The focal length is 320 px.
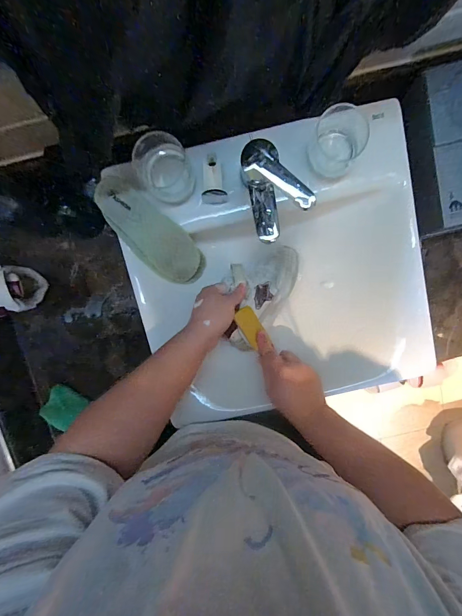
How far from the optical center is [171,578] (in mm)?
183

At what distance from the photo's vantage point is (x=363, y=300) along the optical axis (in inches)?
21.60

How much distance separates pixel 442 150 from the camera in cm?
47.8

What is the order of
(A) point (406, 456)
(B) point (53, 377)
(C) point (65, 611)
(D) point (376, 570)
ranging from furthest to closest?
(A) point (406, 456) → (B) point (53, 377) → (D) point (376, 570) → (C) point (65, 611)

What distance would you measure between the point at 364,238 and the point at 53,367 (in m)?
0.655

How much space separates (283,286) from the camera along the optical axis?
1.752 feet

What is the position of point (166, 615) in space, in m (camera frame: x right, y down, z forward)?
(-0.037, 0.176, 0.165)

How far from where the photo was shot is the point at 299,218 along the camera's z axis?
568 mm

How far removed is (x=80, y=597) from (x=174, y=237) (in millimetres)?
452

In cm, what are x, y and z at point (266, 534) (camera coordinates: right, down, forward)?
(2.6, 16.8, 21.3)

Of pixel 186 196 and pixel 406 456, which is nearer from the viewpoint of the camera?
pixel 186 196

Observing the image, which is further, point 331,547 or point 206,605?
point 331,547

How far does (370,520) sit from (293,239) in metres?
0.457

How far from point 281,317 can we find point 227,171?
0.853 ft

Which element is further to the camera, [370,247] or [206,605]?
[370,247]

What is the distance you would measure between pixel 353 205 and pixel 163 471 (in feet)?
1.573

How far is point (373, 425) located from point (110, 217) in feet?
4.437

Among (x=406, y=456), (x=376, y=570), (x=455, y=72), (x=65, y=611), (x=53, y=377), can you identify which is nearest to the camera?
(x=65, y=611)

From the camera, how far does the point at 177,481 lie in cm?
26.4

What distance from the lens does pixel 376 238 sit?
0.522 m

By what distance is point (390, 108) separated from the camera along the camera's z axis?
49.1cm

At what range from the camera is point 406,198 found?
490 mm

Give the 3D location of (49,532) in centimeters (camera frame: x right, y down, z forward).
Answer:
(-12.6, 15.9, 21.9)
